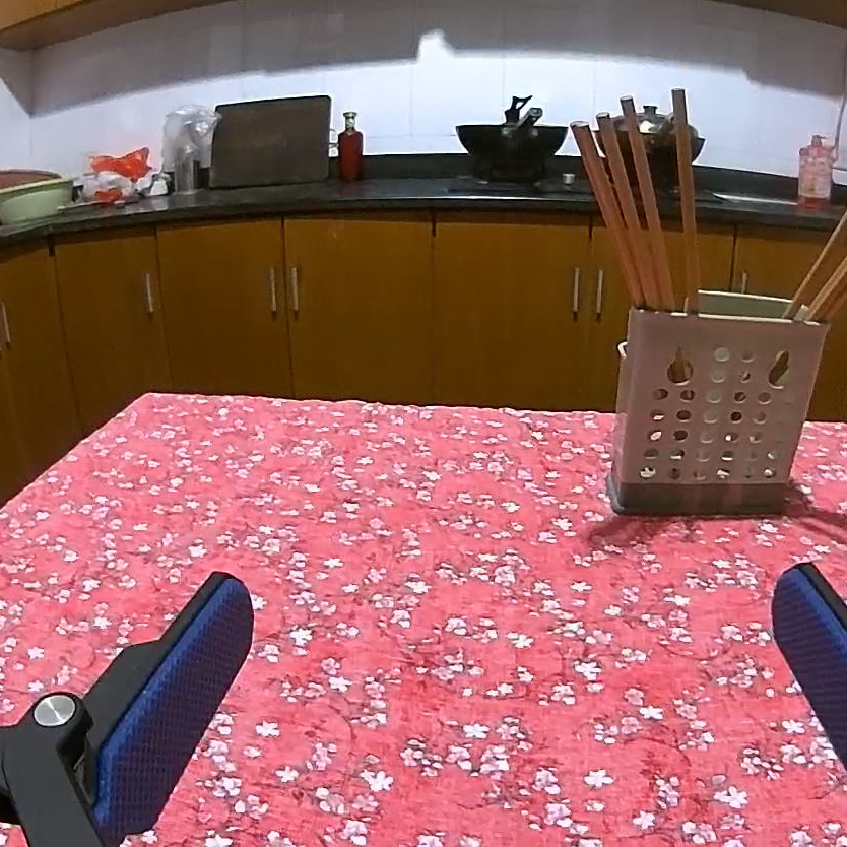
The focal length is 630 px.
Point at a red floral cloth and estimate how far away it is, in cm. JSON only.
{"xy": [517, 776], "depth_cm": 22.4}
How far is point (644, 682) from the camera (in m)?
0.275
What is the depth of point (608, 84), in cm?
187.8
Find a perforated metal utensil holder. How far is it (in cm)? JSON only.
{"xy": [715, 391], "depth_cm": 39.3}
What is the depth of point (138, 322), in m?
1.517
